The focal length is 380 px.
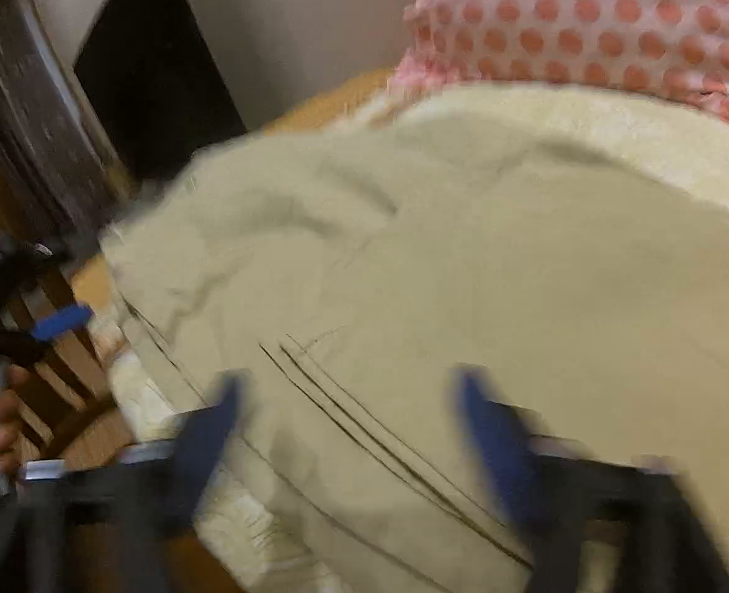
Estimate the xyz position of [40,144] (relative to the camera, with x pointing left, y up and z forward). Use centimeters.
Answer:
(171.1, 77.8, 134.4)

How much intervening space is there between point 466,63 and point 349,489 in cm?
48.0

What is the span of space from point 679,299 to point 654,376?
0.131 ft

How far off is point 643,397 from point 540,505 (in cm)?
7.4

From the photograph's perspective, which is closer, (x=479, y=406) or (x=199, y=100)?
(x=479, y=406)

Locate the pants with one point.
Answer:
(509, 307)

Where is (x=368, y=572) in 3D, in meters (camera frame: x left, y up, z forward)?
(-0.002, -0.083, 0.093)

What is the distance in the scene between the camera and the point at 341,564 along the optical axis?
3.82 inches

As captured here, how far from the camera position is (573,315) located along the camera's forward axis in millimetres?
132

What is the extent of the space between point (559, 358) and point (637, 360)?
1.20 inches

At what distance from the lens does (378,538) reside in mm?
97

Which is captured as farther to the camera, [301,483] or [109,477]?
[301,483]

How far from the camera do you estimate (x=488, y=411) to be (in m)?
0.09

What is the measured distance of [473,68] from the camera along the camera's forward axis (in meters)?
0.40

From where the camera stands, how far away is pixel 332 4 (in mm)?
594

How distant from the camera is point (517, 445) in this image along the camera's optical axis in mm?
74

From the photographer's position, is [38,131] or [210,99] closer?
[210,99]

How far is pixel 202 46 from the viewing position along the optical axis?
0.62 m
